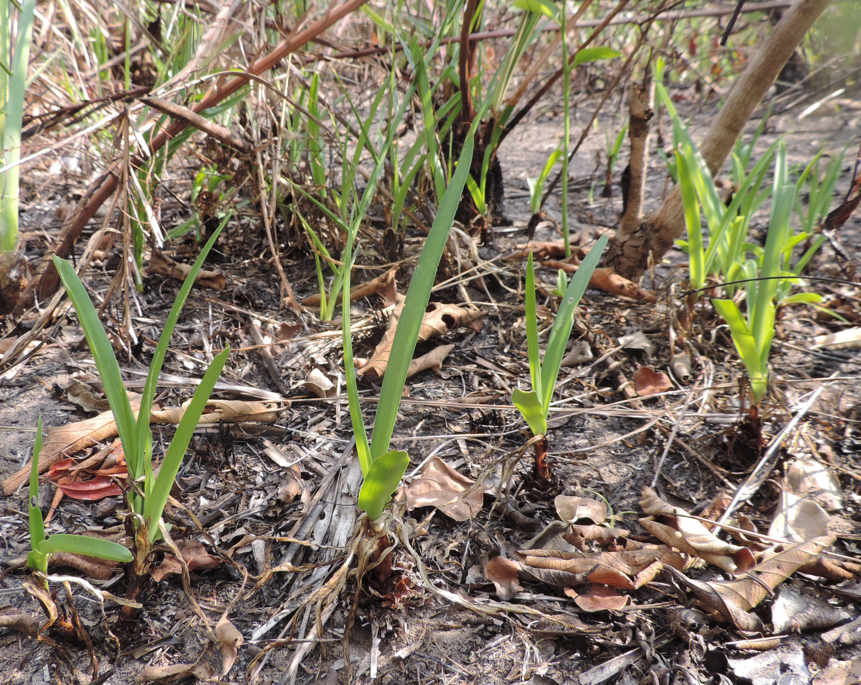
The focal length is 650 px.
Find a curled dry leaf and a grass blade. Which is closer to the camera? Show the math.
Curled dry leaf: pixel (602, 566), depth ~ 35.0 cm
Grass blade: pixel (103, 361), depth ~ 31.5 cm
Depths: 31.5 < 35.0
Closer to the camera: grass blade
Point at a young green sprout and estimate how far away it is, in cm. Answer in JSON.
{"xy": [120, 402], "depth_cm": 31.2}
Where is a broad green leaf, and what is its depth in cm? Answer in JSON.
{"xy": [417, 302], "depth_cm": 30.0}
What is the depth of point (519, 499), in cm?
40.6
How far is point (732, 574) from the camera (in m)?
0.356
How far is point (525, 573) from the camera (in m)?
0.357
